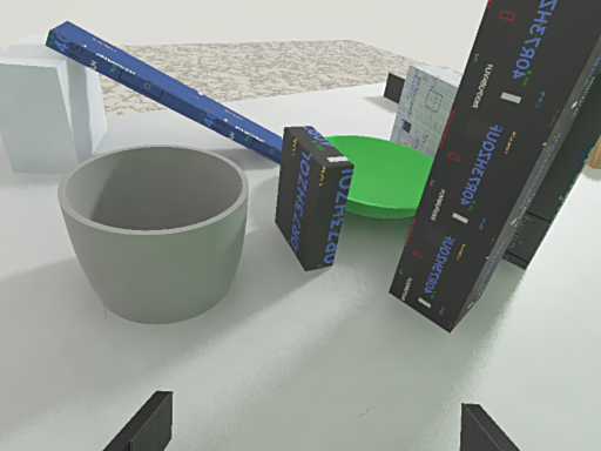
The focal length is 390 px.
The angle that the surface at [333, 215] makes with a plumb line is 0 degrees.
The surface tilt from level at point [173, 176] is 88 degrees.
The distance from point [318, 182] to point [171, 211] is 106 mm.
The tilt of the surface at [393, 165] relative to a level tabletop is 40 degrees.
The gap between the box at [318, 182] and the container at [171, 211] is 36 mm.
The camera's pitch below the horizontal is 35 degrees.
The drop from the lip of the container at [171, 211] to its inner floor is 62 mm.
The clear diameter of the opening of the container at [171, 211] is 86 mm.
